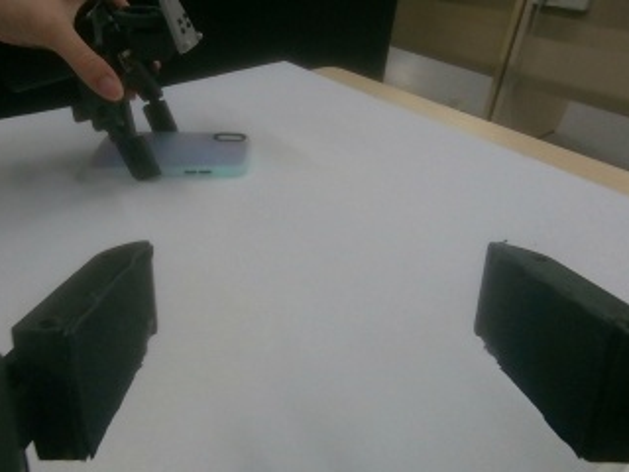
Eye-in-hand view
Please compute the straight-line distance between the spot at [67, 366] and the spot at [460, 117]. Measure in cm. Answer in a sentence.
A straight line from the spot at [67, 366] to the spot at [460, 117] would be 56.8 centimeters long.

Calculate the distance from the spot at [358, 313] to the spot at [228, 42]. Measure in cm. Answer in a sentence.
A string stretched from the spot at [358, 313] to the spot at [228, 42] would measure 109.9 centimeters.

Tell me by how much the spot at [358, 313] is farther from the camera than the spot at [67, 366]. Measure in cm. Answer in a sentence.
Along the optical axis, the spot at [358, 313] is offset behind the spot at [67, 366] by 19.6 centimeters.

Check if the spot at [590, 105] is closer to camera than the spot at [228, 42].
nope

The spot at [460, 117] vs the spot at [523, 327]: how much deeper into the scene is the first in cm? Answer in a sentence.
The depth of the spot at [460, 117] exceeds that of the spot at [523, 327] by 46.6 centimeters.

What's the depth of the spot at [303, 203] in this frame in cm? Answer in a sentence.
Looking through the camera, the spot at [303, 203] is about 34.7 centimeters away.

